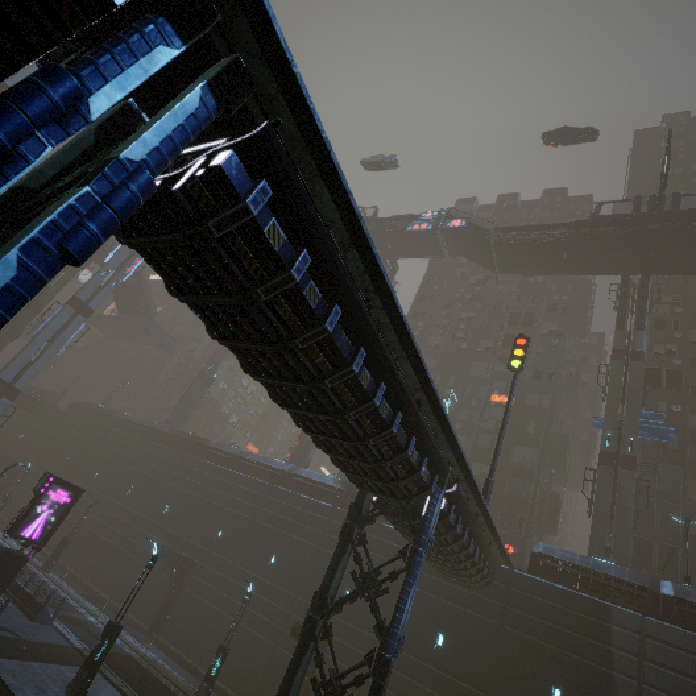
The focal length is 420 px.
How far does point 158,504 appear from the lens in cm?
3653

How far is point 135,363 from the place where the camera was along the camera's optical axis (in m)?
71.1

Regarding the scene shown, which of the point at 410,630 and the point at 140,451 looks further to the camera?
the point at 140,451

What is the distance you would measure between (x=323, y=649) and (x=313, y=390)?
868 inches

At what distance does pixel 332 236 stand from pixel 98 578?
39171mm

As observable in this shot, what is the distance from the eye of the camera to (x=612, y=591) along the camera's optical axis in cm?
2149

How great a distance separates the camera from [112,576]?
110 ft

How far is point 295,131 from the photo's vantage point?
642cm

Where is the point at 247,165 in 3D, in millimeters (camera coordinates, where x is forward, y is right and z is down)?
(6292, -1499, -2711)

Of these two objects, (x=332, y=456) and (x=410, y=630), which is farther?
(x=410, y=630)

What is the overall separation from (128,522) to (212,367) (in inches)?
793

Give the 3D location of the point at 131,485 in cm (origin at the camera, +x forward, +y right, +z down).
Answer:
(3928, -2029, 1290)

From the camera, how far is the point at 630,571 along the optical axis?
72.6 ft

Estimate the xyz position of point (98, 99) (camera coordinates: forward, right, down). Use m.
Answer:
(4.33, -2.55, -2.54)

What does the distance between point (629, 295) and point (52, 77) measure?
41.9 meters

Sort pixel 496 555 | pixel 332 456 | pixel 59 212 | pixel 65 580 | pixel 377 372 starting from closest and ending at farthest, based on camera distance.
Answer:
1. pixel 59 212
2. pixel 377 372
3. pixel 332 456
4. pixel 496 555
5. pixel 65 580

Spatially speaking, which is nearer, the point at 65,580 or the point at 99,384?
the point at 65,580

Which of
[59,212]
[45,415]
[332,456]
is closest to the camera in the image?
[59,212]

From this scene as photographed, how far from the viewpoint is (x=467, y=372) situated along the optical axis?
46112mm

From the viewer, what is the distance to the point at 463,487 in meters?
16.3

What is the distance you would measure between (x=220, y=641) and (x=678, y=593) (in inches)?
1034

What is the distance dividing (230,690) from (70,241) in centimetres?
3018

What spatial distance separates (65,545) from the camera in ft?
102
